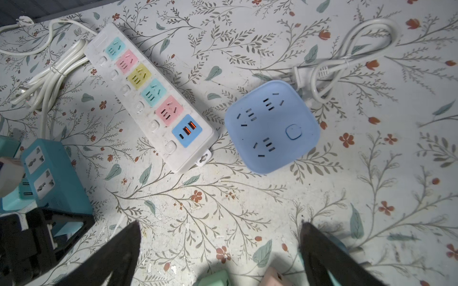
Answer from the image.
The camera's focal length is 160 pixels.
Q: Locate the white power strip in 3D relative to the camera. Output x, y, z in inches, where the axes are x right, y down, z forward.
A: (-2.2, -0.3, 8.7)
